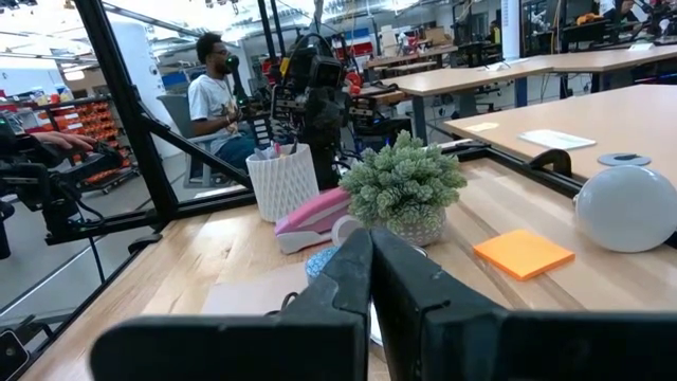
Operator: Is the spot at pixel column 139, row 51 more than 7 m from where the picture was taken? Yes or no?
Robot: no
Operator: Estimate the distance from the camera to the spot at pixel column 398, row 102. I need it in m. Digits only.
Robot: 2.15
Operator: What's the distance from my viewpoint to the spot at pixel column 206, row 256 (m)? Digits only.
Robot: 0.55
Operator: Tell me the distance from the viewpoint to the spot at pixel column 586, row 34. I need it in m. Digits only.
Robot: 3.02
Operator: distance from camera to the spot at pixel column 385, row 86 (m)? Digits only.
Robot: 2.35
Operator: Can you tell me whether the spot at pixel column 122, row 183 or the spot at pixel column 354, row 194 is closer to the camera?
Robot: spot at pixel column 354, row 194
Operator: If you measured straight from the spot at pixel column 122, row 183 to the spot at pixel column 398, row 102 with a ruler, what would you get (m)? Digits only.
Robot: 3.88
